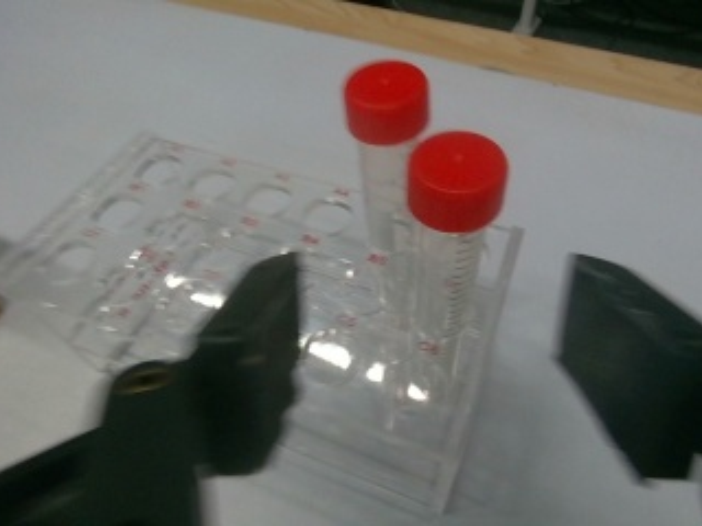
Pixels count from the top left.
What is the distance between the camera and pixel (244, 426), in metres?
0.070 m
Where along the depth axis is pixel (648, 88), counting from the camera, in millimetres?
343 mm
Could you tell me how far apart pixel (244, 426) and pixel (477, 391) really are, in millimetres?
142 mm
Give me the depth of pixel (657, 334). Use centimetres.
6.6 cm
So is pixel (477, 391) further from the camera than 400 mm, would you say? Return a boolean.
False
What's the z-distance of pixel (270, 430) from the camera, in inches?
2.9 in
